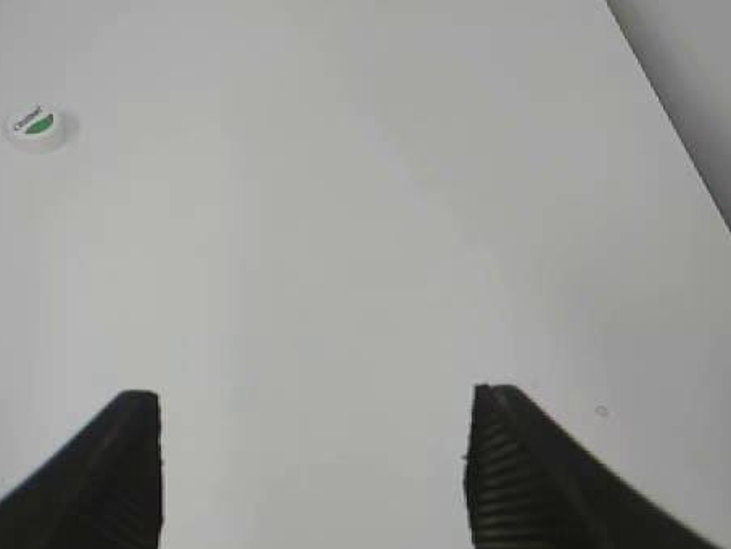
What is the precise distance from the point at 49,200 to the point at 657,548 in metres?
0.403

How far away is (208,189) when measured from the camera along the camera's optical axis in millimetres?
436

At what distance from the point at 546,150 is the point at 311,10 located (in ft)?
0.620

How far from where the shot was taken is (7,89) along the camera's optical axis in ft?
1.541

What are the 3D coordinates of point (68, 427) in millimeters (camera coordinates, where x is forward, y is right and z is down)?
(344, -131, 68)

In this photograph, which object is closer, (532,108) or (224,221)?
(224,221)

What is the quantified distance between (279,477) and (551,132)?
0.894ft

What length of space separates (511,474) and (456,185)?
36.3 cm

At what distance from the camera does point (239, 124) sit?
0.468 meters

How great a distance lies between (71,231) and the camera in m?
0.410

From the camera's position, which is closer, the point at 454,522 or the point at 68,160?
the point at 454,522

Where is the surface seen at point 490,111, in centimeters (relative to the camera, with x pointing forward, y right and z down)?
(49.4, 7.7, -10.0)

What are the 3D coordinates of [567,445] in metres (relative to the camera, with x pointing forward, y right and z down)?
(0.099, 0.025, 0.021)

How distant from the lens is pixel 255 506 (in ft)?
1.088

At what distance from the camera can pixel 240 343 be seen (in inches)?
14.87

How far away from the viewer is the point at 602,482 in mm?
91

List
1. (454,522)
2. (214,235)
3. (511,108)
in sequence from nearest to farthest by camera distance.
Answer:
(454,522), (214,235), (511,108)

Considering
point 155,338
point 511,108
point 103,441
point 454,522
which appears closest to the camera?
point 103,441

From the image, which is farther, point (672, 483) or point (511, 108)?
point (511, 108)

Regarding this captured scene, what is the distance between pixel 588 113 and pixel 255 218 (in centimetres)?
22.3

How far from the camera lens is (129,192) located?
0.430 m

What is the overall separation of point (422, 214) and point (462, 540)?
0.587 feet

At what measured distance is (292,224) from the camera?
0.425m
